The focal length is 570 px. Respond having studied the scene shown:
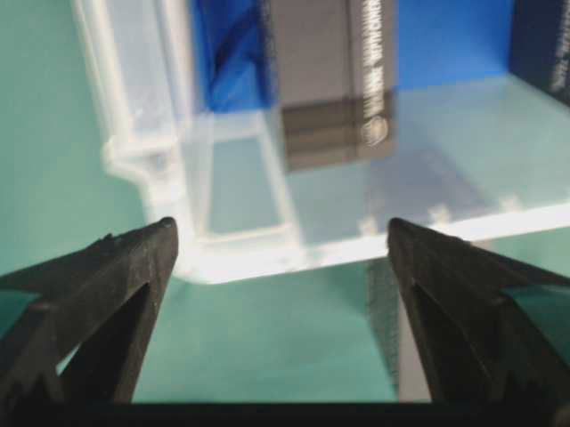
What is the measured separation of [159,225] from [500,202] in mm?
153

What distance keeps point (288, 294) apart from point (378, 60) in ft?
0.771

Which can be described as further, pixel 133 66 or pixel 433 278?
pixel 133 66

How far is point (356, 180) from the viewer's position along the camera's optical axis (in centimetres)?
26.4

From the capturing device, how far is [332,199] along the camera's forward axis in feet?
0.825

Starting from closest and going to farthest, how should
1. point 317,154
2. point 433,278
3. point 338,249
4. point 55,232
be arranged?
point 433,278 < point 338,249 < point 317,154 < point 55,232

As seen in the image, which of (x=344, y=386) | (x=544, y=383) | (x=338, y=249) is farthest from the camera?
(x=344, y=386)

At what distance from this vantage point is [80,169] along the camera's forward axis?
369 mm

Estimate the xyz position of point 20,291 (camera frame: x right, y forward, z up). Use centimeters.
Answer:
(-4.7, 10.4, -1.5)

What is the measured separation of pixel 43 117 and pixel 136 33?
0.642 feet

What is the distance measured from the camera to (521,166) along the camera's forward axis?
10.38 inches

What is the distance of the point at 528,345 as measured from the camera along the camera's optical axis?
0.289ft

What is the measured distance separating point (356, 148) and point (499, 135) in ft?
0.277

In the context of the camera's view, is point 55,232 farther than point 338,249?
Yes

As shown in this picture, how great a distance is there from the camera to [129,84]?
18.9 cm

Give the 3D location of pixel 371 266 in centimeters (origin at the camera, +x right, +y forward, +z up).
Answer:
(7.0, 41.9, -4.2)

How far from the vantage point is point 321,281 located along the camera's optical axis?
0.433m

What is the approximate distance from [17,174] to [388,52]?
0.828 ft

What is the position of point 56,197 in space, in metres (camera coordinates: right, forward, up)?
(-0.146, 0.375, 0.009)

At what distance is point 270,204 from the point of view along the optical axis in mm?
252

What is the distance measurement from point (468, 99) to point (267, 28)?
5.85 inches

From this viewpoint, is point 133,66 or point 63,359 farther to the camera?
point 133,66

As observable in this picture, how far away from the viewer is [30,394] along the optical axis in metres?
0.090
